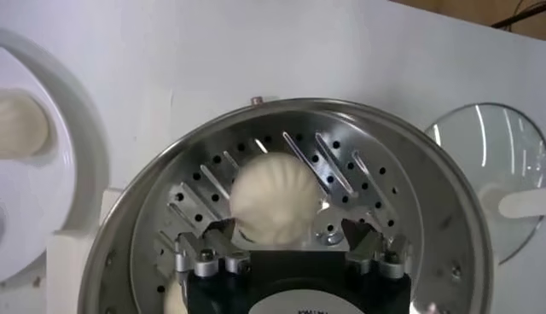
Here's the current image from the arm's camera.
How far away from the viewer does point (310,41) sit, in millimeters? Around 385 millimeters.
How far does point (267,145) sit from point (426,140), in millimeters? 125 millimeters or so.
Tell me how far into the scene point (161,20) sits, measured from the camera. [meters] 0.349 meters, roughly.
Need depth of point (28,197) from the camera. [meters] Close to 0.349 meters.
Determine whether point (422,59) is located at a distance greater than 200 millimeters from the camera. Yes.
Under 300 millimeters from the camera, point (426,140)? Yes.
